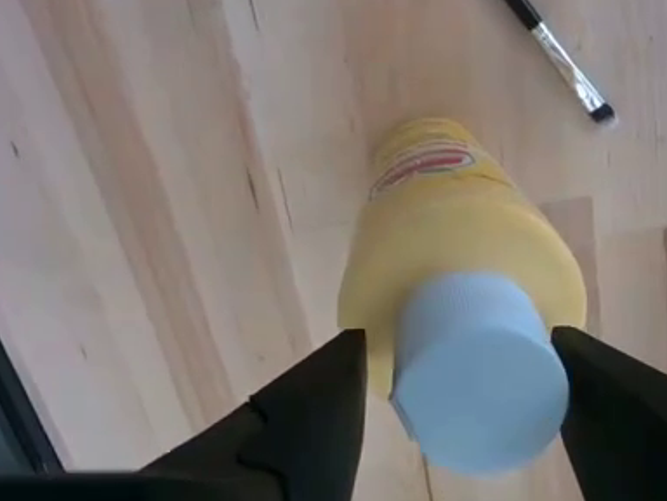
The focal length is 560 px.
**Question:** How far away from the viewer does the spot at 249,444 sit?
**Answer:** I'd say 64 mm.

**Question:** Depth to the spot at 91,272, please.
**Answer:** I'd say 263 mm.

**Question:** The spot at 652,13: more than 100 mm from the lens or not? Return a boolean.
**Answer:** true

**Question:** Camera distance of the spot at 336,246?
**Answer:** The camera is 246 mm from the spot at 336,246.

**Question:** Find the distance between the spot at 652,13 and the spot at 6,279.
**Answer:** Somewhere around 291 mm.

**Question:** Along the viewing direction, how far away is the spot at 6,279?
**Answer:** Estimated at 268 mm.

